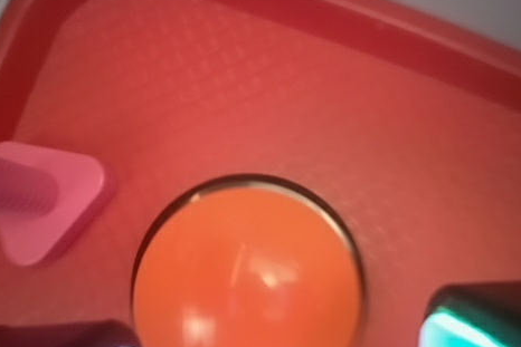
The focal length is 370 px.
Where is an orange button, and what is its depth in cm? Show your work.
Location: (248, 281)
Opposite edges: (133, 301), (361, 301)
Size in pixels = 361 - 133 = 228 px
Real size ≈ 7.0 cm
Distance = focal length · real size / size in pixels = 370 · 7.0 / 228 = 11.4 cm
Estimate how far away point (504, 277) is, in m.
0.152
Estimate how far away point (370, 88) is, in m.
0.156
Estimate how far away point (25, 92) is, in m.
0.145
